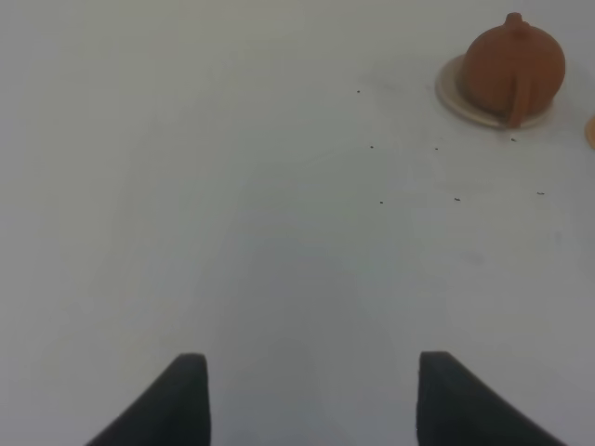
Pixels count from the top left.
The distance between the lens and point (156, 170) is 48 cm.
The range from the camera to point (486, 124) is 50 cm.
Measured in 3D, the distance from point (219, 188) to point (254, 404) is 18 cm.
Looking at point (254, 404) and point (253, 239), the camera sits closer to point (254, 404).
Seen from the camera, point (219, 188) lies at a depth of 47 cm.
